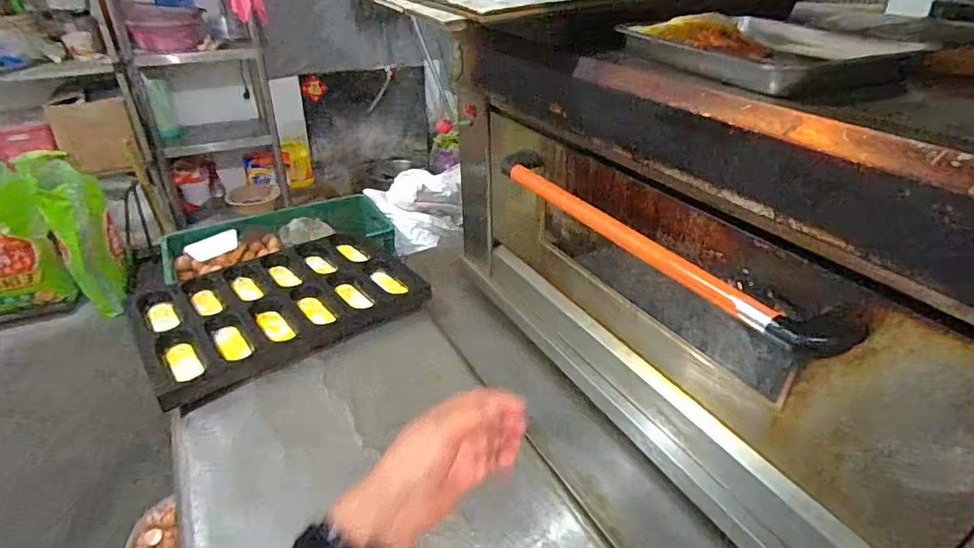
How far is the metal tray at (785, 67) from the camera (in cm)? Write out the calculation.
Endpoints: (616, 27), (875, 84)
Real size: about 36.5 cm
Size in pixels = sqrt((875 - 616)^2 + (84 - 27)^2) = 265 px
Focal length: about 520 px
Distance from the camera = focal length * real size / size in pixels = 520 * 36.5 / 265 = 71.6 cm
